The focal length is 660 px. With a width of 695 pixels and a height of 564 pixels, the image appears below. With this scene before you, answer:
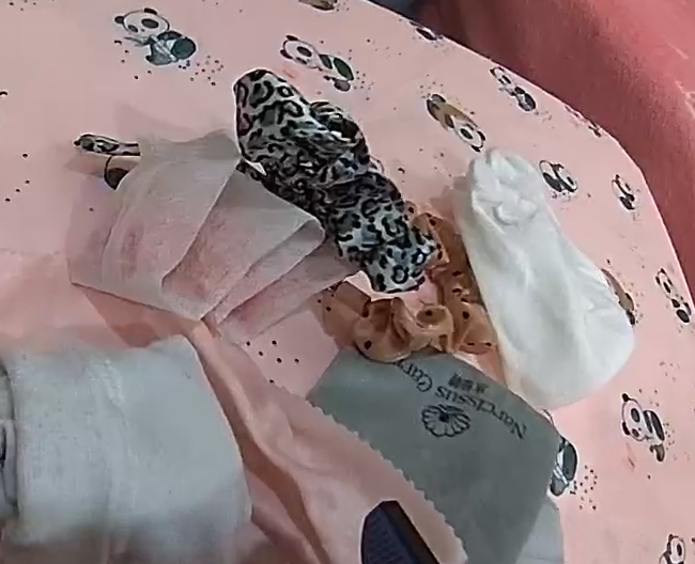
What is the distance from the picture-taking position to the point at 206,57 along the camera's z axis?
0.25 meters

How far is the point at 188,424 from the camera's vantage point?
12.3 centimetres

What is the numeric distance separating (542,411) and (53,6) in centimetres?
24.5

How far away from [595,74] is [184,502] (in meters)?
0.51

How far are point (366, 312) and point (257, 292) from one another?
1.47 inches

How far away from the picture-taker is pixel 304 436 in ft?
0.52

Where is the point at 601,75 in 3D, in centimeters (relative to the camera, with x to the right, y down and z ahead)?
(22.0, -17.0, 50.4)

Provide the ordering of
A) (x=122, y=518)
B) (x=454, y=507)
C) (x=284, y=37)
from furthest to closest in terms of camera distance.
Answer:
(x=284, y=37)
(x=454, y=507)
(x=122, y=518)

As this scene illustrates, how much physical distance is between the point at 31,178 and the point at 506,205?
16.3cm

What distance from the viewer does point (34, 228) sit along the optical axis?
0.561ft

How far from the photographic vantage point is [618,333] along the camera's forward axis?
0.780 ft

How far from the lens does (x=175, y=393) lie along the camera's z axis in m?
0.13

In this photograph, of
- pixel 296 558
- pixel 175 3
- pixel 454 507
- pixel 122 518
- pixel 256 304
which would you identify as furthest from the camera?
pixel 175 3

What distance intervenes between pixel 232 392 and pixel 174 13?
0.580 ft

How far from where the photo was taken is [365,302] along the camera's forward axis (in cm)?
20.2

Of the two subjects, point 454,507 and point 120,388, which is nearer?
point 120,388

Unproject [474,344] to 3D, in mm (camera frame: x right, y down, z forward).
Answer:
(42, 20, 214)

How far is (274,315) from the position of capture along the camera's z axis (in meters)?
0.19

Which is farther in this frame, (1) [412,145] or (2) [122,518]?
(1) [412,145]

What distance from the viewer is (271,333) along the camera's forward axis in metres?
0.19

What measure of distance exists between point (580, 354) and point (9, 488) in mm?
186

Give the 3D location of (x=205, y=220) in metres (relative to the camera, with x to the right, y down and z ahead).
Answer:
(-0.036, -0.016, 0.166)

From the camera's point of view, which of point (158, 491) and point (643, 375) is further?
point (643, 375)
